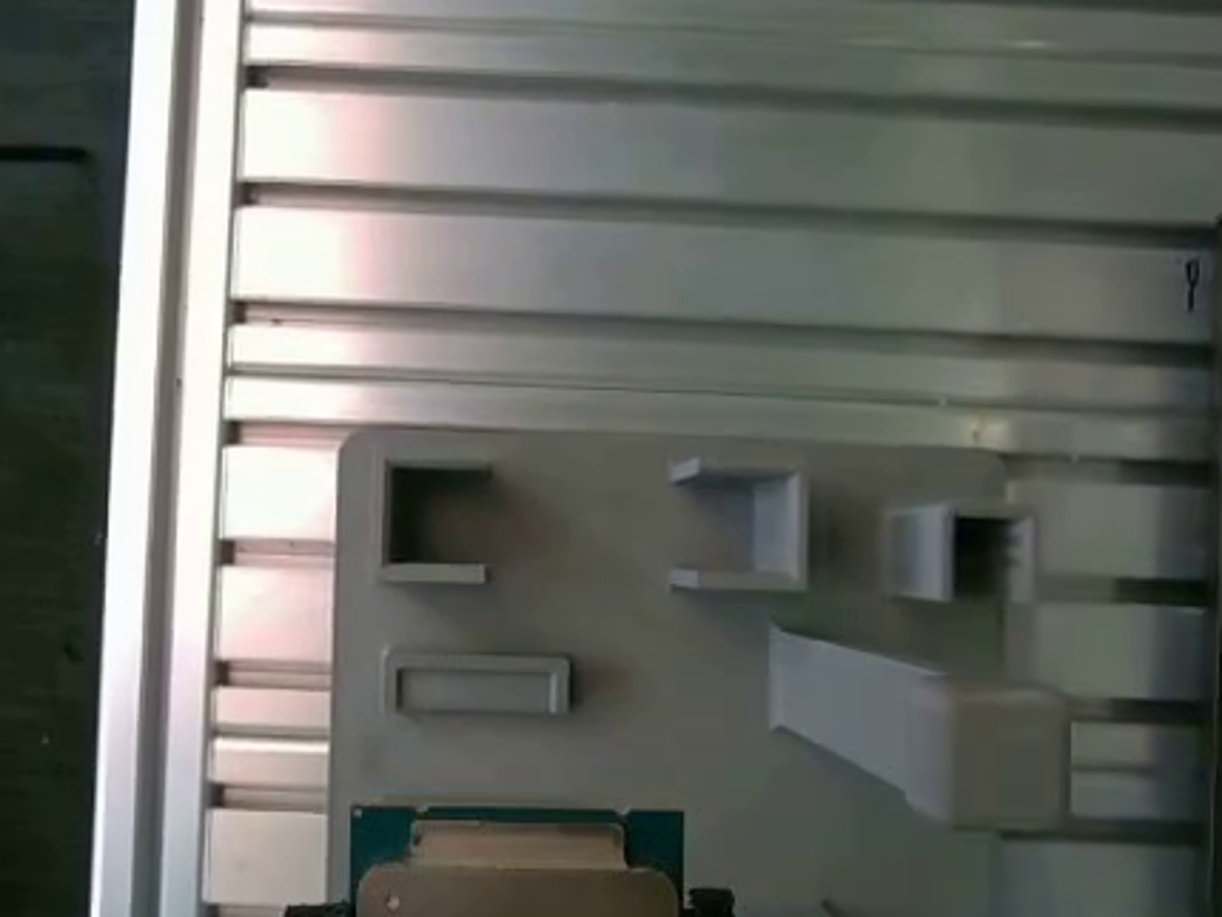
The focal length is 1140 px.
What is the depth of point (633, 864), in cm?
15.9
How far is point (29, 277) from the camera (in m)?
1.231
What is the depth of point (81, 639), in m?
1.217
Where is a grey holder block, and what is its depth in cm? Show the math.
Location: (972, 750)
Edges: (902, 797), (931, 666)
Span in pixels = sqrt((931 - 902)**2 + (797 - 666)**2) = 134 px
Physical span ~ 2.8 cm
Depth = focal length * physical span / span in pixels = 1140 * 2.8 / 134 = 23.8 cm
